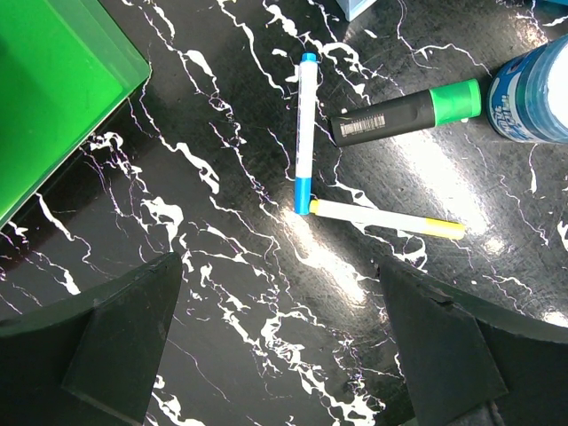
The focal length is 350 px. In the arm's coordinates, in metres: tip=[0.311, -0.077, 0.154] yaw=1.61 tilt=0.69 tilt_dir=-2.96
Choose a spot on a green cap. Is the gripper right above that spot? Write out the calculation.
Green cap: at (456, 101)
Going straight down, the gripper lands at: (302, 209)
Offset right in the picture ~ 0.108 m
Offset up in the picture ~ 0.083 m
Picture right, in the arm's axes = (cos(yaw), sin(yaw)) = (cos(1.61), sin(1.61)) = (-0.039, 0.999)
Picture up, in the arm's axes = (-sin(yaw), cos(yaw)) = (-0.999, -0.039)
Move = offset right * picture right + offset up * picture up = 0.108 * (-0.039, 0.999) + 0.083 * (-0.999, -0.039) = (-0.087, 0.105) m
Target = tip + move = (0.311, -0.077) + (-0.087, 0.105) = (0.224, 0.028) m
Distance to move = sqrt((-0.087)**2 + 0.105**2) = 0.136 m
Lined up (within 0.02 m)? 0.136 >= 0.02, so no
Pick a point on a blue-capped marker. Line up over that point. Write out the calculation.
Blue-capped marker: at (308, 66)
Going straight down, the gripper lands at: (302, 209)
Offset right in the picture ~ 0.002 m
Offset up in the picture ~ 0.109 m
Picture right, in the arm's axes = (cos(yaw), sin(yaw)) = (cos(1.61), sin(1.61)) = (-0.039, 0.999)
Picture up, in the arm's axes = (-sin(yaw), cos(yaw)) = (-0.999, -0.039)
Move = offset right * picture right + offset up * picture up = 0.002 * (-0.039, 0.999) + 0.109 * (-0.999, -0.039) = (-0.109, -0.002) m
Target = tip + move = (0.311, -0.077) + (-0.109, -0.002) = (0.202, -0.079) m
Distance to move = sqrt((-0.109)**2 + (-0.002)**2) = 0.109 m
Lined up before moving (within 0.02 m)? 0.109 >= 0.02, so no
